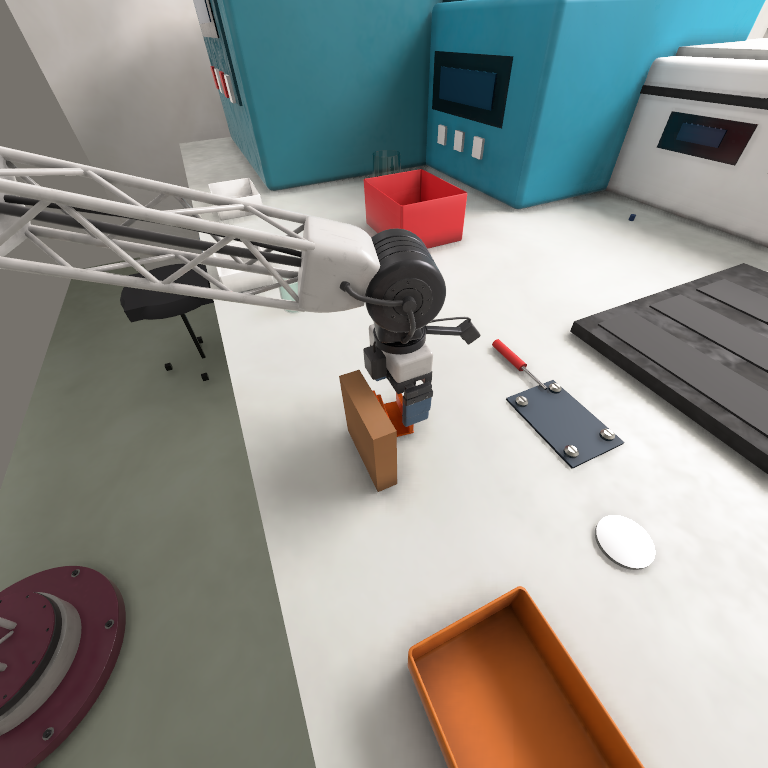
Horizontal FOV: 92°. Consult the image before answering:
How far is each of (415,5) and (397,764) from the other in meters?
1.87

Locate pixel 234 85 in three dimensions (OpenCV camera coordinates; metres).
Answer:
(-0.528, -1.054, 1.301)

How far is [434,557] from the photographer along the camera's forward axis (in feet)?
1.46

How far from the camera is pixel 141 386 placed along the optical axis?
2.02 metres

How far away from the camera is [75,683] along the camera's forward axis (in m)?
1.07

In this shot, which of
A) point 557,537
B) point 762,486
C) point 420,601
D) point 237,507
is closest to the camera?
point 420,601

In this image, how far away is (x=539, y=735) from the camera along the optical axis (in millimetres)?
331

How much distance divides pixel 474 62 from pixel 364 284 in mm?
1249

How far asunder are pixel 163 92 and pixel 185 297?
1.33 metres

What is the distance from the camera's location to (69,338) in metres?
2.37

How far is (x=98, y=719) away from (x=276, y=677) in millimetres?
499

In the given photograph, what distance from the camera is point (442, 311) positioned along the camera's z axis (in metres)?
0.82

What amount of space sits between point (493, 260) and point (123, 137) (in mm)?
2365

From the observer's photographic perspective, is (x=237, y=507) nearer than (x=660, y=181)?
No

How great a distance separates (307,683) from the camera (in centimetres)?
36.5

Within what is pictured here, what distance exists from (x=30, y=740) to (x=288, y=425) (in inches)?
49.15

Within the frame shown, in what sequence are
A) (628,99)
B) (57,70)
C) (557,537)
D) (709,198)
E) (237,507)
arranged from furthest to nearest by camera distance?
(57,70), (237,507), (628,99), (709,198), (557,537)

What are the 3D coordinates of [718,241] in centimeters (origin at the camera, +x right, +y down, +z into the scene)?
(92.1, -39.2, 101.5)

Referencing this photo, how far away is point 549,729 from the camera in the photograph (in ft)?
1.09

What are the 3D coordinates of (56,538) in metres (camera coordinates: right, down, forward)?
(-1.268, 0.598, 1.427)

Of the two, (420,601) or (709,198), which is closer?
(420,601)

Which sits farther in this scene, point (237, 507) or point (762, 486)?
point (237, 507)

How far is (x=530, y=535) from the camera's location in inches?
18.14
